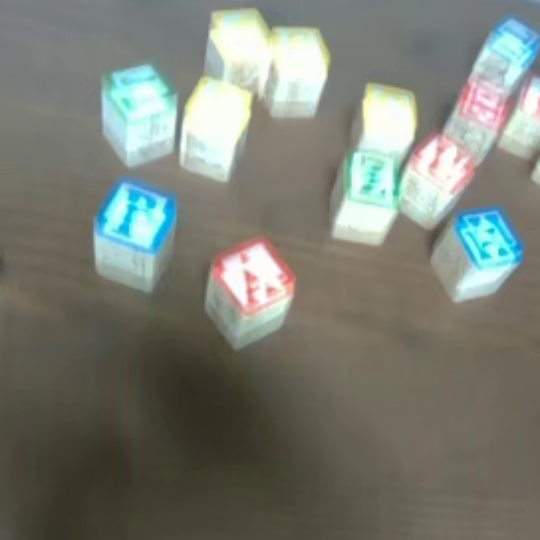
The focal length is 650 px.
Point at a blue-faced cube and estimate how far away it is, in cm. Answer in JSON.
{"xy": [477, 255], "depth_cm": 32.8}
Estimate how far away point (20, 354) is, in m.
0.284
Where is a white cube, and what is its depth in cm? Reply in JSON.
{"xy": [253, 278], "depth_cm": 29.2}
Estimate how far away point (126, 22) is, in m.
0.410
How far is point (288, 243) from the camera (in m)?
0.346
